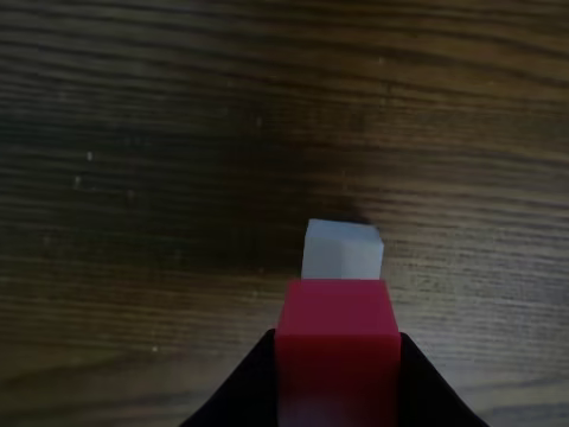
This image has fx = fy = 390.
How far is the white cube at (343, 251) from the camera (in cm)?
13.0
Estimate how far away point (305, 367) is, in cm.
7.9
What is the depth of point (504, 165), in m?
0.148
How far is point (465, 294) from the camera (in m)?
0.157
